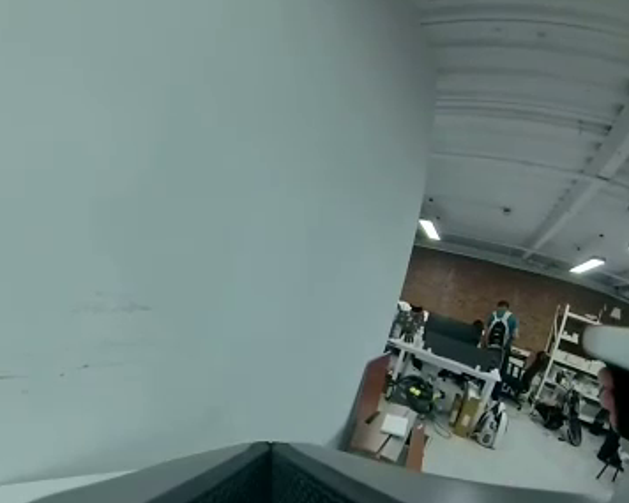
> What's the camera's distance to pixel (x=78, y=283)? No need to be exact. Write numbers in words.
twenty-six centimetres
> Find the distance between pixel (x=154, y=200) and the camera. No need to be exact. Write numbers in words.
thirty-four centimetres
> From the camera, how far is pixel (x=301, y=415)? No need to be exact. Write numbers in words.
eighty centimetres
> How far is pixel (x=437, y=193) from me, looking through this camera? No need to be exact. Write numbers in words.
three hundred ninety-six centimetres
